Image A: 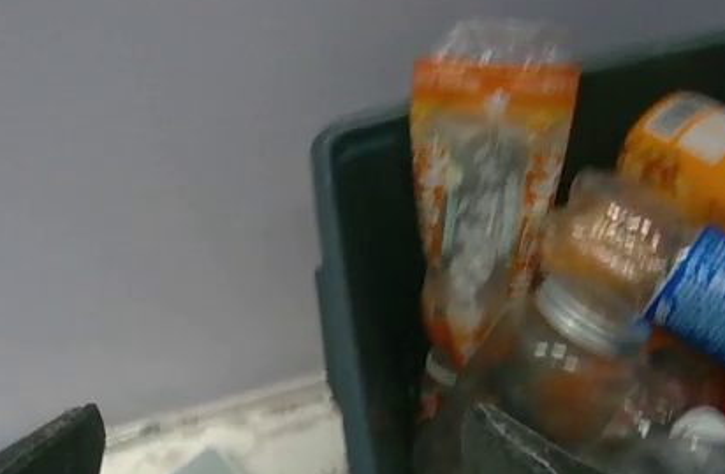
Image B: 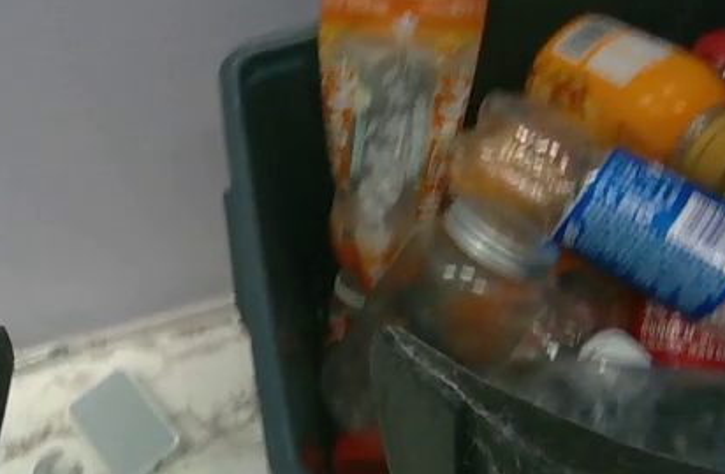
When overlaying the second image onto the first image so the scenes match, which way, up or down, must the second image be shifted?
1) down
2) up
1
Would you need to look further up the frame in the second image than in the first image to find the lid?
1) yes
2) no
1
